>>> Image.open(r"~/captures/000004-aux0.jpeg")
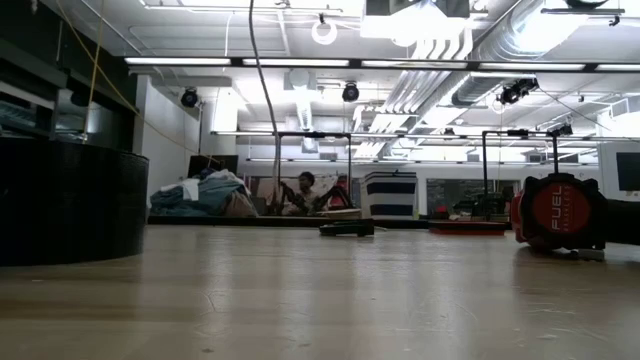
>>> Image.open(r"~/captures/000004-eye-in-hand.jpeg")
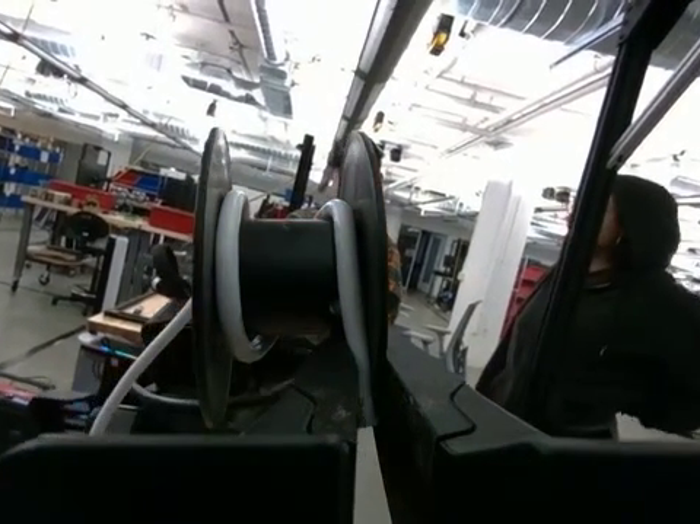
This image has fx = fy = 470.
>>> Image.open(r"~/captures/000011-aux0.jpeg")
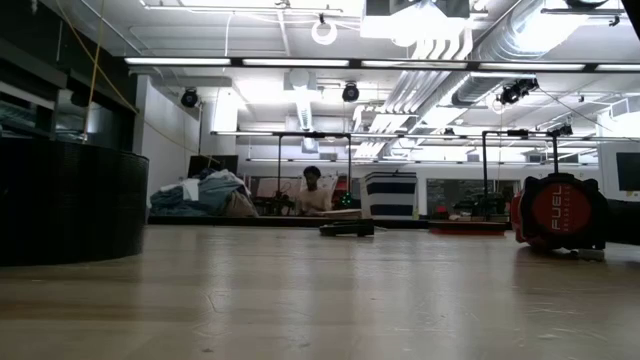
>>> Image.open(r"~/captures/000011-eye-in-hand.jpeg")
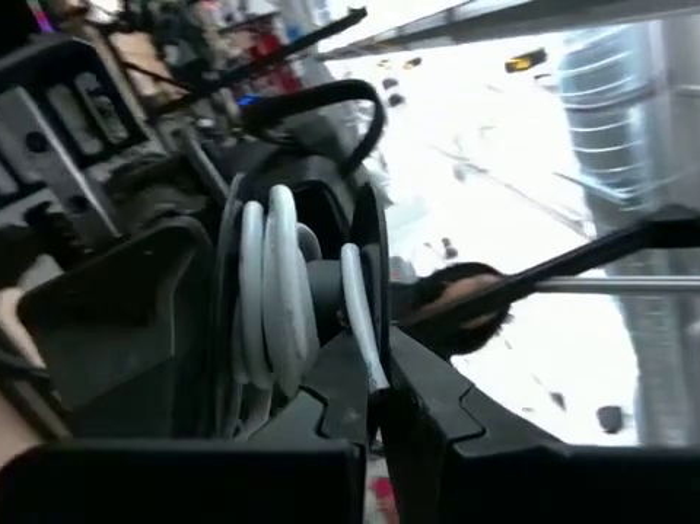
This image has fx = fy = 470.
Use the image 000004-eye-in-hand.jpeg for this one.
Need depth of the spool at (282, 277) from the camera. about 0.10m
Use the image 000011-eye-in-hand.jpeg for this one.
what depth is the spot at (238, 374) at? about 0.11m
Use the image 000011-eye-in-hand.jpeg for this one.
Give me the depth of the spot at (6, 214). about 0.16m
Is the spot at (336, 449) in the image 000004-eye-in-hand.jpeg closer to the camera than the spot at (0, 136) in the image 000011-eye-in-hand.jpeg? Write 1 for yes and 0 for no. 1
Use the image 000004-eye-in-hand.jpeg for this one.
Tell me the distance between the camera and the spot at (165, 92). about 4.86m
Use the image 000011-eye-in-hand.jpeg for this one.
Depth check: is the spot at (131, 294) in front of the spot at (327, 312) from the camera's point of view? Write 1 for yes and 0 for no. 0
